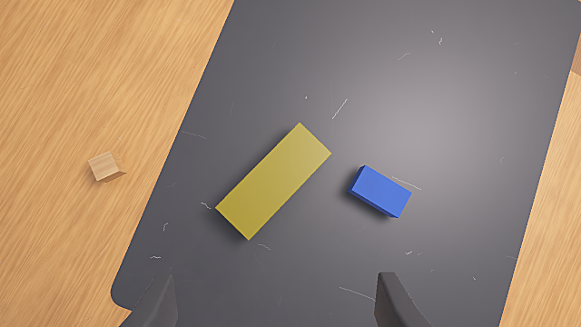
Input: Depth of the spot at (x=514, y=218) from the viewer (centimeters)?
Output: The depth is 43.0 cm.
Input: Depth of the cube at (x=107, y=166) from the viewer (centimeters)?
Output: The depth is 38.0 cm.
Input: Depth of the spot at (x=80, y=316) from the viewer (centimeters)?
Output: The depth is 38.3 cm.
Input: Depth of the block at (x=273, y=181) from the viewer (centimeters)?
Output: The depth is 38.3 cm.
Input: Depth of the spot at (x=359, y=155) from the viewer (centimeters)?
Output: The depth is 42.4 cm.
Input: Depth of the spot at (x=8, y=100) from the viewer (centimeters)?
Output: The depth is 40.3 cm.
